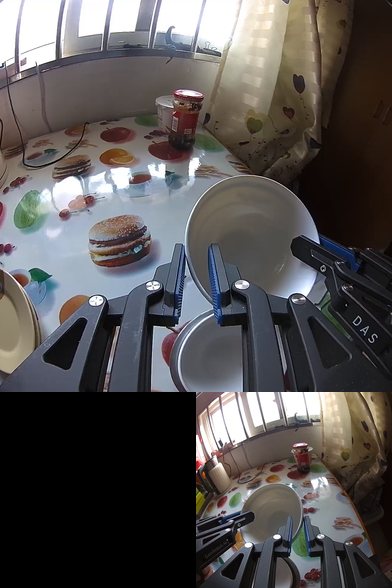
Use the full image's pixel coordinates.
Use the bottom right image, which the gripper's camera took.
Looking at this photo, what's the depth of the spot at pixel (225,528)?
approximately 9.0 centimeters
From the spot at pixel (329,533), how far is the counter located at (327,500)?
approximately 11.3 centimeters
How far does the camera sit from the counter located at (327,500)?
approximately 28.5 centimeters
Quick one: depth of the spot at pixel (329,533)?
approximately 20.4 centimeters
